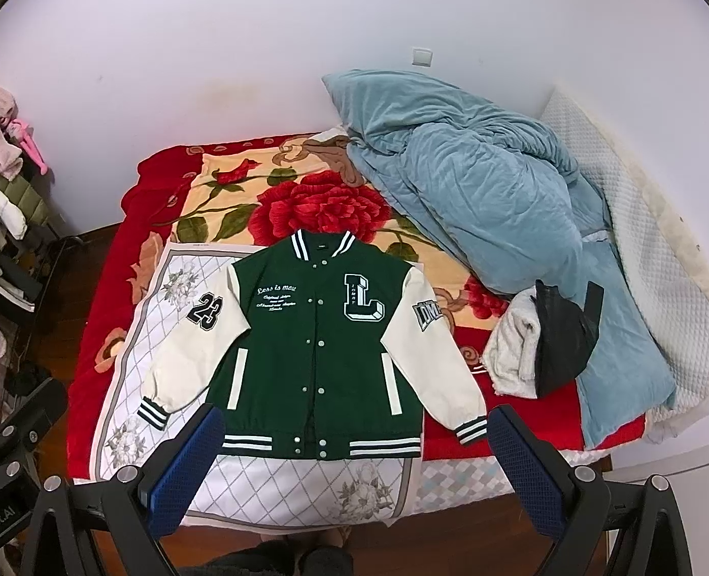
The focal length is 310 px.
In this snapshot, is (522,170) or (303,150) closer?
(522,170)

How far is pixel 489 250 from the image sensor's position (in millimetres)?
810

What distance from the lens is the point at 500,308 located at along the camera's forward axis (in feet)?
2.904

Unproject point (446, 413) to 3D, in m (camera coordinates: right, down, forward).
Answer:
(0.220, 0.295, 0.680)

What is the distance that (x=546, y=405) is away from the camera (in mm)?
704

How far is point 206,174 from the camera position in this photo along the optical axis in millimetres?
1168

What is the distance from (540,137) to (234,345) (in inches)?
47.73

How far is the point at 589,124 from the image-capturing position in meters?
0.931

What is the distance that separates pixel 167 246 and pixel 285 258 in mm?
459

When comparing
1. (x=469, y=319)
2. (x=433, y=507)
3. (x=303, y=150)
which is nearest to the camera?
(x=433, y=507)

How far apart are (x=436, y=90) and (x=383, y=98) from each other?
200mm

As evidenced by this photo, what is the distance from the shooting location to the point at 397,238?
102.4 cm

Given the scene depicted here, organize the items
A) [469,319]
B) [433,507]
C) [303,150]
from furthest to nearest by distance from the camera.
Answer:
[303,150] → [469,319] → [433,507]

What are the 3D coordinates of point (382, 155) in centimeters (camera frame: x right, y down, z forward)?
(9.9, -48.3, 105.9)

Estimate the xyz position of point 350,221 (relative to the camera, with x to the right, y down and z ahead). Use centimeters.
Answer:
(-1.2, -22.8, 104.7)

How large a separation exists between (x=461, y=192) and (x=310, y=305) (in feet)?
1.754

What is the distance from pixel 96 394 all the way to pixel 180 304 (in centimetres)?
39.2

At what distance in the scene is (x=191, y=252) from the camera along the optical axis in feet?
3.115

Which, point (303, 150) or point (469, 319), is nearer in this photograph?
point (469, 319)

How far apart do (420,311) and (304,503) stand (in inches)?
22.48

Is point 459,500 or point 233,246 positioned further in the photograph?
point 233,246

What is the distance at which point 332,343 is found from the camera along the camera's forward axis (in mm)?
788

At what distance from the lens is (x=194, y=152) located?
1244 mm
